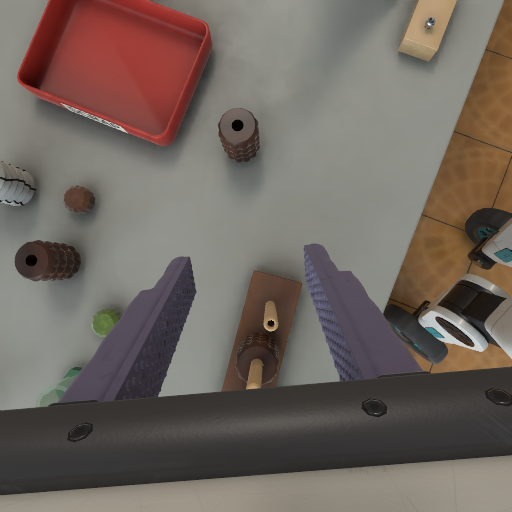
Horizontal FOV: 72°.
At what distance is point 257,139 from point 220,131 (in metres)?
0.038

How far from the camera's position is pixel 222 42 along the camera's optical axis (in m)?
0.382

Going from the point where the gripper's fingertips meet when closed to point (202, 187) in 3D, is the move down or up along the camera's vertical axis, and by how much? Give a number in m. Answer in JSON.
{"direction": "up", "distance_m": 0.082}

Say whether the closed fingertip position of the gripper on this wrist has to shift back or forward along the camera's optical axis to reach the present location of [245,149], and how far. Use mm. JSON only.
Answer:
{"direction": "forward", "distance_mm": 128}

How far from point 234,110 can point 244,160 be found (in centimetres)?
5.6

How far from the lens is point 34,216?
0.382m

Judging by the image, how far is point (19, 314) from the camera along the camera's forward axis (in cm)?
37.8

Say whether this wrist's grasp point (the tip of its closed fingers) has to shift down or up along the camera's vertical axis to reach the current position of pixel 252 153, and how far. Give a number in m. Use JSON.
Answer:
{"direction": "up", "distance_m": 0.112}

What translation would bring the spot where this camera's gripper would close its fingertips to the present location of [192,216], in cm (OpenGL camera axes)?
(-6.4, 5.0, -16.8)

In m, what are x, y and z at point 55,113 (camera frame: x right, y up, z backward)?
(-0.222, 0.158, -0.386)

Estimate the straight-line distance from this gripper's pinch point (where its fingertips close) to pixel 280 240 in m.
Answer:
0.168

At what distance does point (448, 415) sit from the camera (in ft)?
0.211

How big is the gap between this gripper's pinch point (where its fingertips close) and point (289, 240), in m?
0.169

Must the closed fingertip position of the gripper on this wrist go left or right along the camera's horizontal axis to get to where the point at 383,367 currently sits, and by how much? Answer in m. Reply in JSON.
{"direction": "right", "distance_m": 0.039}

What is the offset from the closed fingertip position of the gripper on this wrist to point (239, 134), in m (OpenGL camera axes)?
(-0.011, 0.120, -0.112)

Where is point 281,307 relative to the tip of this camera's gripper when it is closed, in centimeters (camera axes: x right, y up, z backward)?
(3.0, -4.4, -14.5)

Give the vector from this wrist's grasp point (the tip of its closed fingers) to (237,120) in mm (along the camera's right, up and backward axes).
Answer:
(-13, 134, -115)

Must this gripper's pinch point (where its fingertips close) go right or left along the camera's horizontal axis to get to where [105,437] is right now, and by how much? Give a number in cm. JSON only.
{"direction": "left", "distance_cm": 2.5}

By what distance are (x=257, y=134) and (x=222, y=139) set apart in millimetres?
34

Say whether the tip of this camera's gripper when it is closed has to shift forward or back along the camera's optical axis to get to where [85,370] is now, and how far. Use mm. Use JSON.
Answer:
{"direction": "back", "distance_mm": 101}
